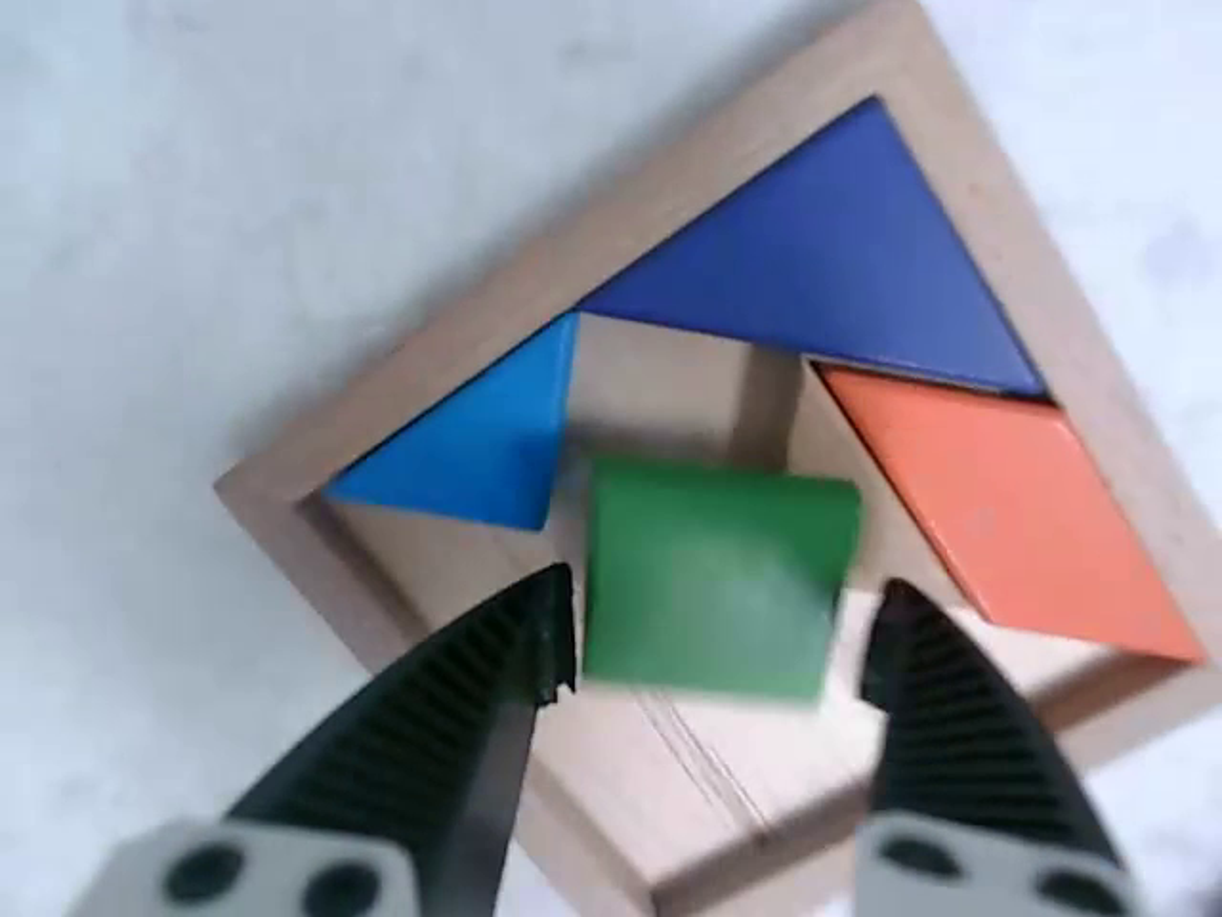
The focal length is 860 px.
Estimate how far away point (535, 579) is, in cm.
12.1
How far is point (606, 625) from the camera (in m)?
0.120
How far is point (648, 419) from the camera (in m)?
0.132
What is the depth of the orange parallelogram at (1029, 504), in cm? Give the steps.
Real span ≈ 2.5 cm
Opposite edges: (942, 561), (1092, 463)
Span in pixels = √((1092 - 942)² + (561 - 463)²) = 179 px
Distance from the camera = focal length × real span / span in pixels = 860 × 2.5 / 179 = 12.0 cm
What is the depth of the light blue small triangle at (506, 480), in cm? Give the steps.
Real span ≈ 2.3 cm
Opposite edges: (447, 398), (539, 527)
Span in pixels = √((539 - 447)² + (527 - 398)²) = 158 px
Distance from the camera = focal length × real span / span in pixels = 860 × 2.3 / 158 = 12.5 cm
